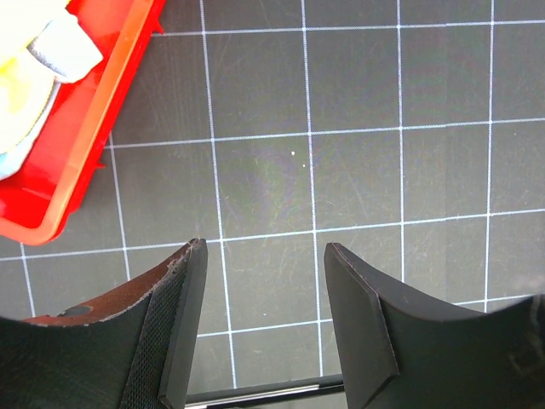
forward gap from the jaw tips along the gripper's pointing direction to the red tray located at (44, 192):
0.149m
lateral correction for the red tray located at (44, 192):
Left
